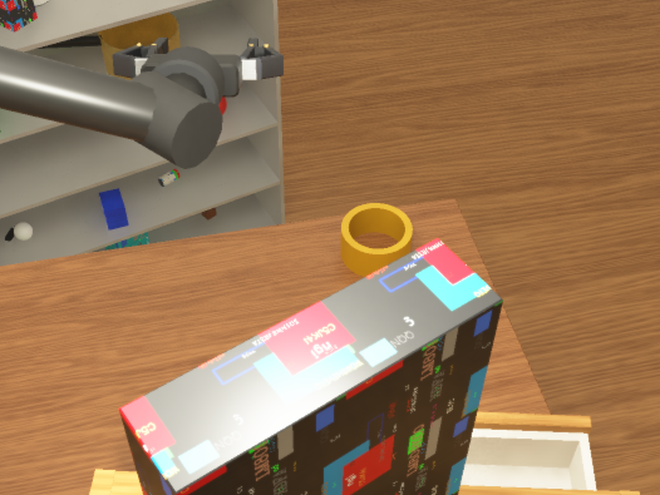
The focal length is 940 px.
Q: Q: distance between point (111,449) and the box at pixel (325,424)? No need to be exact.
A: roughly 2 feet
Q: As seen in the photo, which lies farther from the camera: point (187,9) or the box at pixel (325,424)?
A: point (187,9)
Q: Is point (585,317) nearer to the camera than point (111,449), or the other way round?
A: point (111,449)
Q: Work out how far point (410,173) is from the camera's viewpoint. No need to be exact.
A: roughly 9 feet
